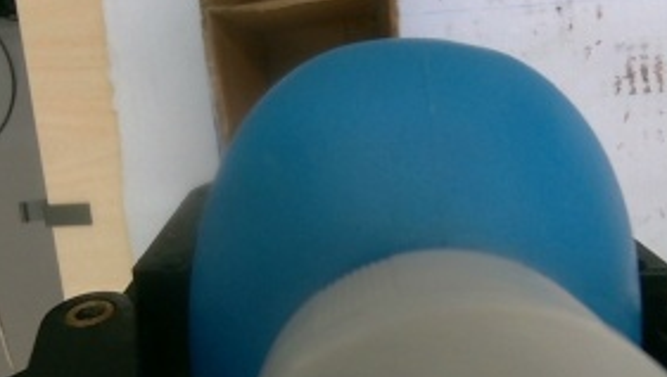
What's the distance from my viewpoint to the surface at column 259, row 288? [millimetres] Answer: 81 millimetres.
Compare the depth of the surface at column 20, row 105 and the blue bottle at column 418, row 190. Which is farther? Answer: The surface at column 20, row 105.
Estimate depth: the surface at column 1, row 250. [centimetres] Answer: 118 centimetres.
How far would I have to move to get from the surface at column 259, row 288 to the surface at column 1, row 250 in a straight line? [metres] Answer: 1.34 metres.
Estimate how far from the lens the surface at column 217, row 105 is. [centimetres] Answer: 27 centimetres.
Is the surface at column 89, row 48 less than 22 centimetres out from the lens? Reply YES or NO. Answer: NO.
